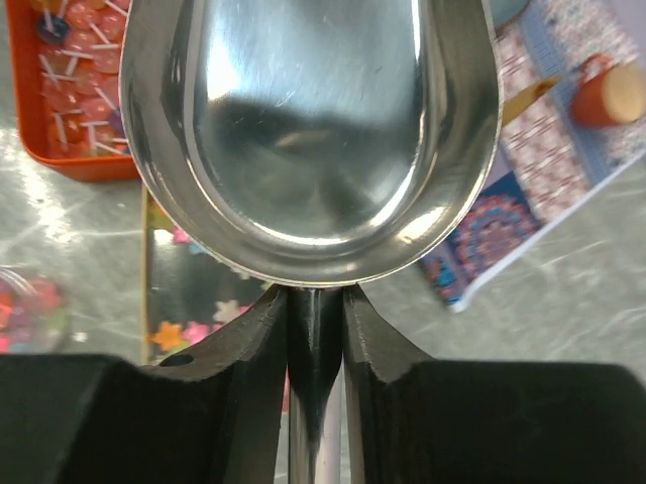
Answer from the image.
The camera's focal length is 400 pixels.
Ranking point <532, 82> and point <494, 64> by depth, the farther comes out as point <532, 82>.
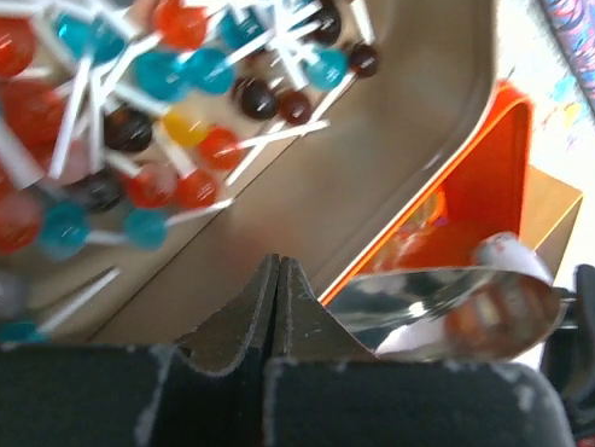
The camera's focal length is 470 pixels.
Ranking point <263, 172> and point <85, 379> by depth, the farther comes out as point <263, 172>.
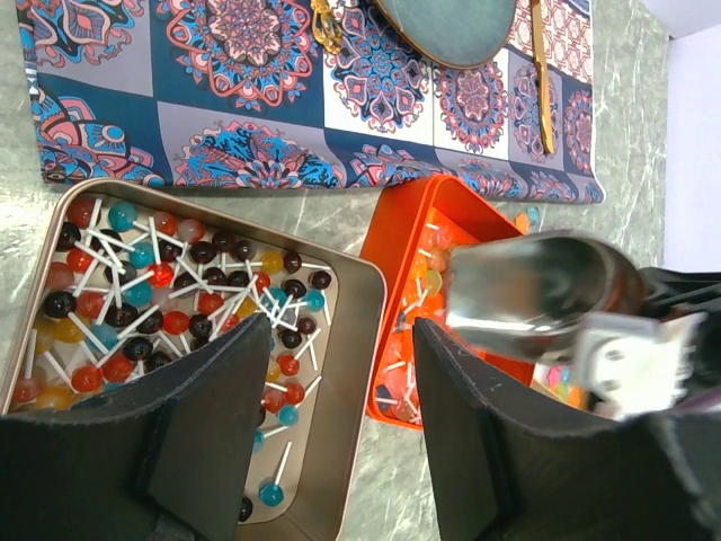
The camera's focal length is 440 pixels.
Ranking point <54, 54> and point <299, 136> by depth, the farther comes out as point <299, 136>.
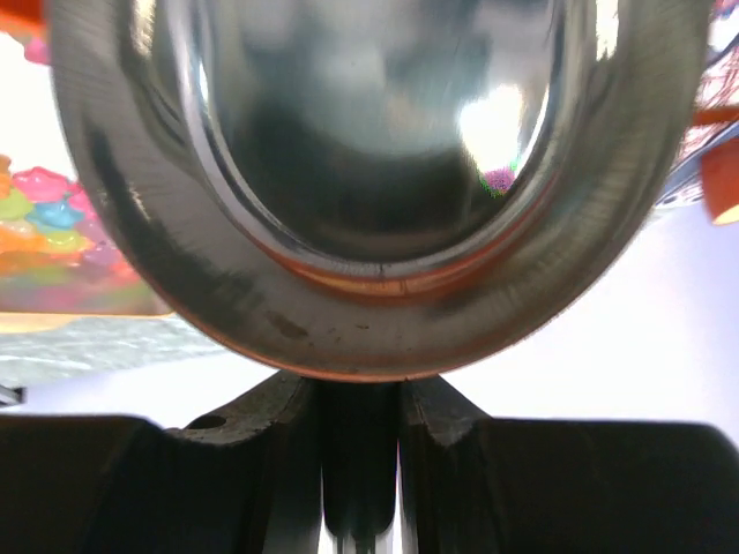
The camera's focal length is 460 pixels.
Ranking point <240, 418> and point <319, 256> by depth, the farther comes out as point <319, 256>.
